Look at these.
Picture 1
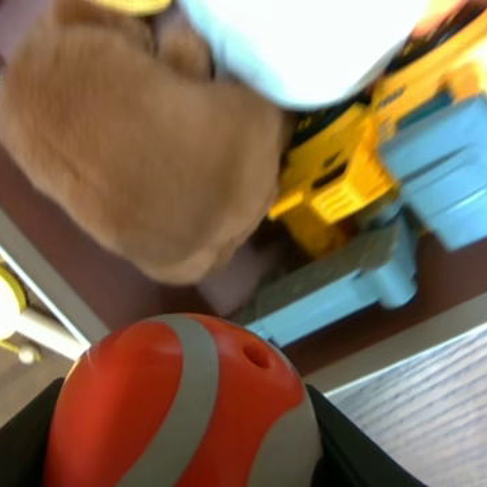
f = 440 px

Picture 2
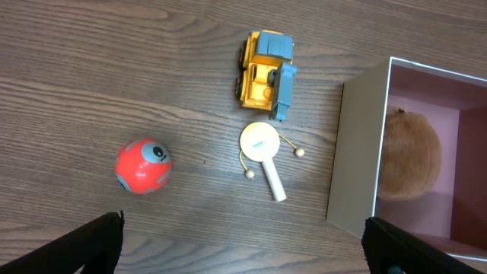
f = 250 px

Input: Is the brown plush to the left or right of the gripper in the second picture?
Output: right
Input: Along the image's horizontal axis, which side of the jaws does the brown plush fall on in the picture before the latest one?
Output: left
